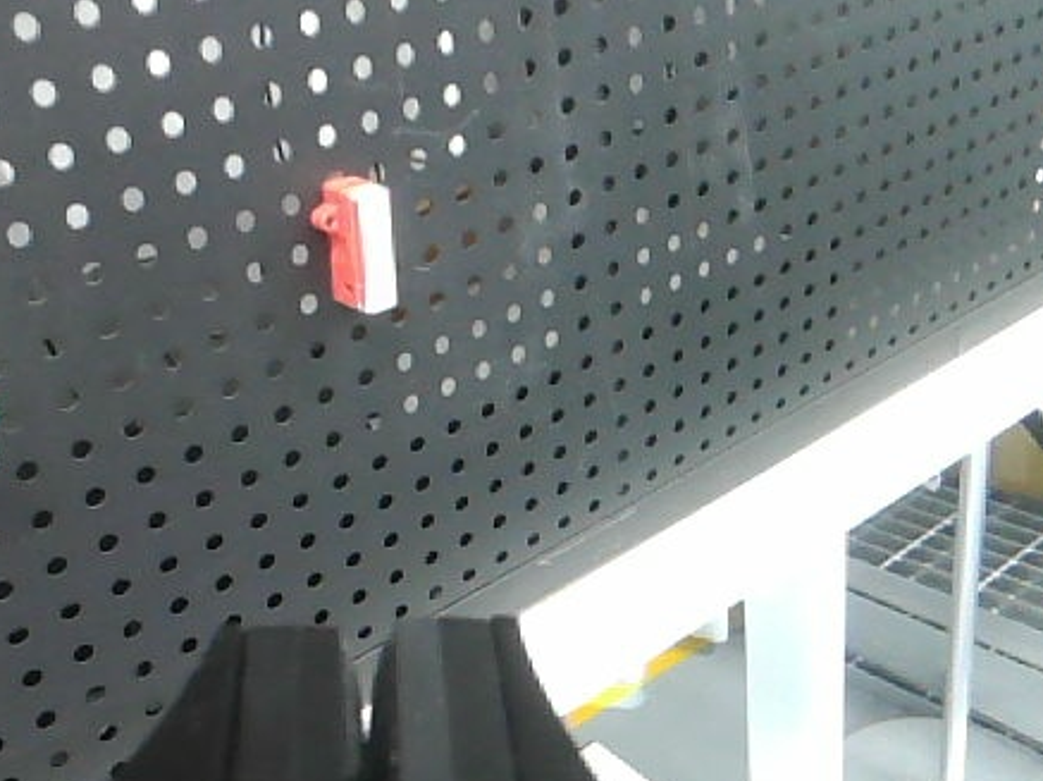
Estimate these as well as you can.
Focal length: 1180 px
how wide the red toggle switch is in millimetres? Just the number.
20
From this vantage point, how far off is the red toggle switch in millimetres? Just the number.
339
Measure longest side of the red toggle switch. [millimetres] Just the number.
40
